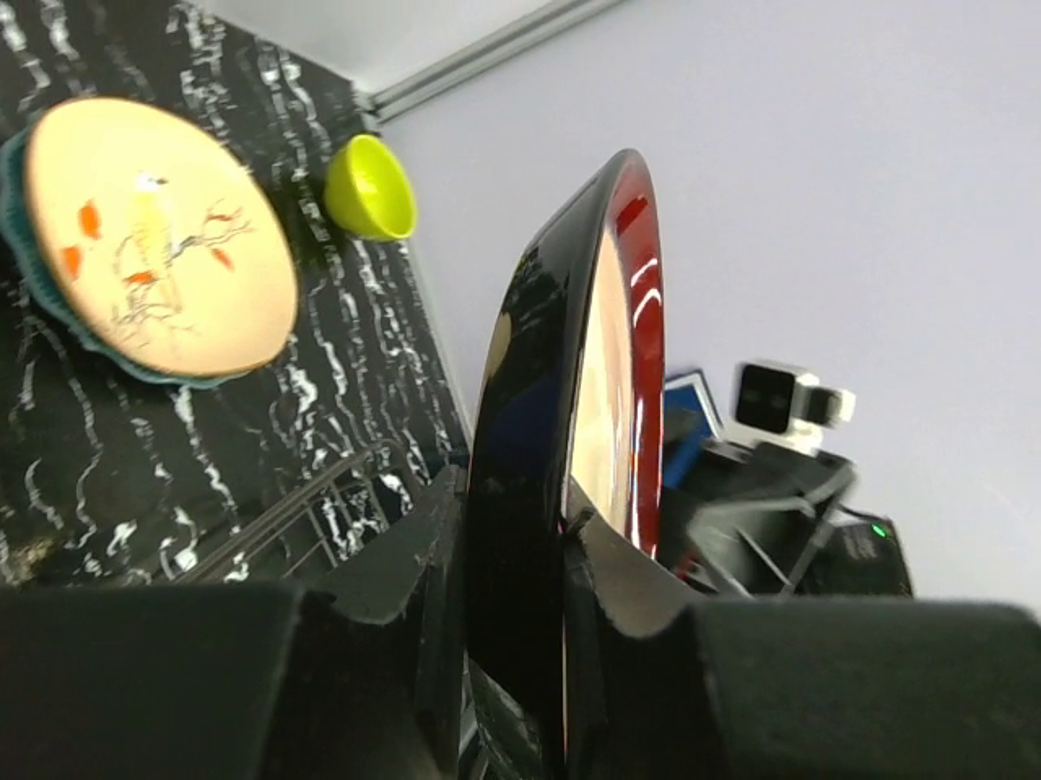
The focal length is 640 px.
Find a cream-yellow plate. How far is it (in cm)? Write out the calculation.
Location: (165, 247)
Opposite edges: (89, 97), (227, 372)
Size in the image = sqrt((227 - 89)^2 + (372 - 97)^2) = 308 px
Real size: about 19.2 cm
Depth = focal length * real size / size in the image = 640 * 19.2 / 308 = 39.9 cm
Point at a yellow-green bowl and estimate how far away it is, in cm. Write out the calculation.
Location: (381, 190)
Opposite edges: (370, 135), (370, 238)
Size in the image = 238 - 135 = 103 px
Real size: about 10.9 cm
Depth = focal length * real size / size in the image = 640 * 10.9 / 103 = 67.7 cm
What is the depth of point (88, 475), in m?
0.38
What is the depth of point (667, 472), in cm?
39.6
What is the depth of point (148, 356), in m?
0.40
